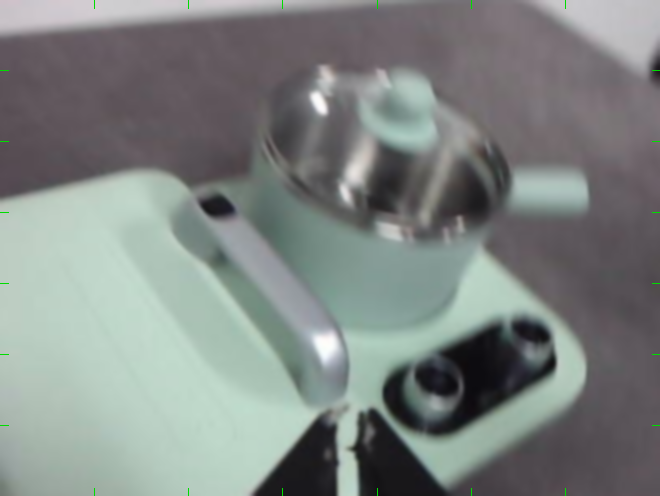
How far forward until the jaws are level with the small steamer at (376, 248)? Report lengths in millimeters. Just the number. 273
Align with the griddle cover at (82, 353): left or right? left
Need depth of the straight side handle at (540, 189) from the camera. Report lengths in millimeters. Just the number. 516
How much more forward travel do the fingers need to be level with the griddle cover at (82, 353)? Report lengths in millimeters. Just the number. 220
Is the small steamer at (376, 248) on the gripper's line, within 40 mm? No
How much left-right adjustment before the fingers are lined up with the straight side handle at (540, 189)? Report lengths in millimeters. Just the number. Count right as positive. 132
